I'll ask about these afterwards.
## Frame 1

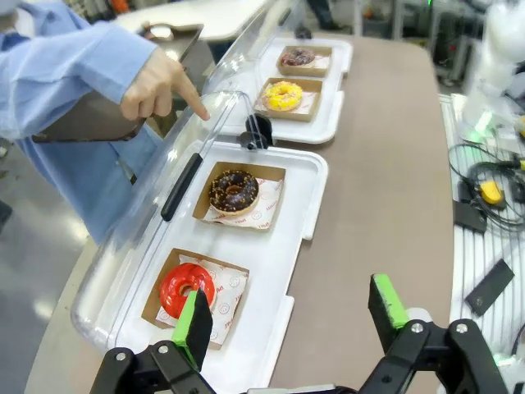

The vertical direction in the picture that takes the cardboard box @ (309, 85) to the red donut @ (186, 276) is down.
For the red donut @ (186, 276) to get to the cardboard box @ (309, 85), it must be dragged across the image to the right.
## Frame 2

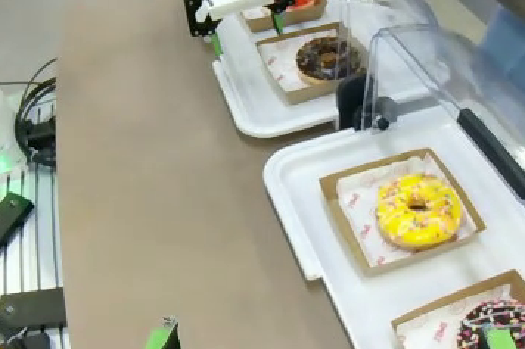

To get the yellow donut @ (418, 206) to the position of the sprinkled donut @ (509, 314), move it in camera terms 0.07 m right, 0.10 m down and 0.10 m back.
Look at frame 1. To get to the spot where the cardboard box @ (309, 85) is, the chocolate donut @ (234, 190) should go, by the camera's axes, 0.17 m right, 0.27 m up and 0.17 m forward.
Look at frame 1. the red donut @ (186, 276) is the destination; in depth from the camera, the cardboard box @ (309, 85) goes closer
